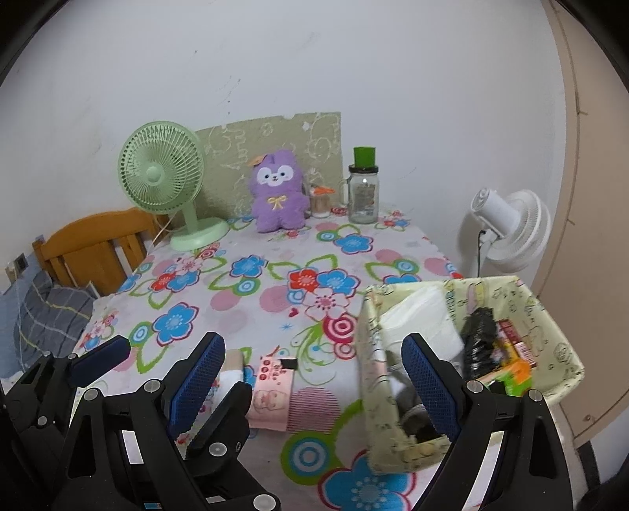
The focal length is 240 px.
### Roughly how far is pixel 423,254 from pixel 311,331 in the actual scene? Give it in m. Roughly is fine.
0.28

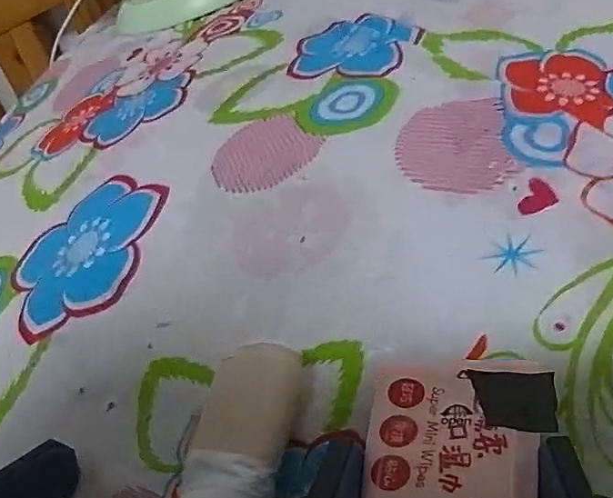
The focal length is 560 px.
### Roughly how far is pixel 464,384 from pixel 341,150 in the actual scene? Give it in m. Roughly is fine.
0.13

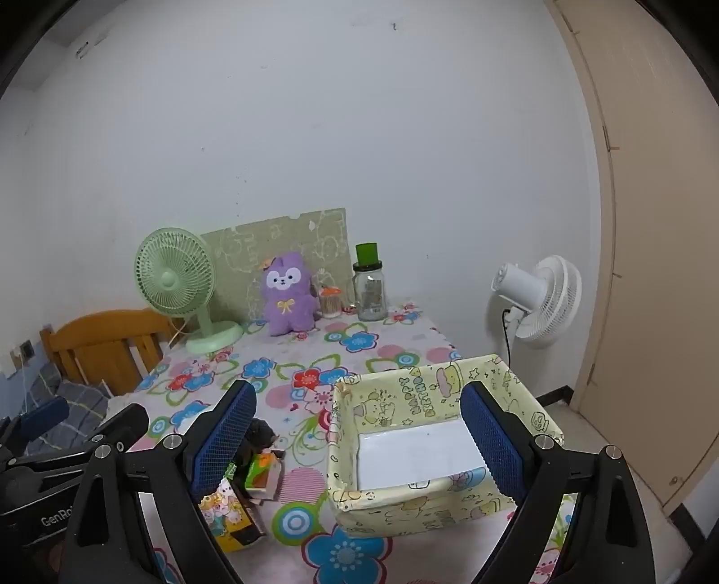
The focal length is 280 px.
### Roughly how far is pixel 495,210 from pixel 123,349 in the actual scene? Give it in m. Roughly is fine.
1.37

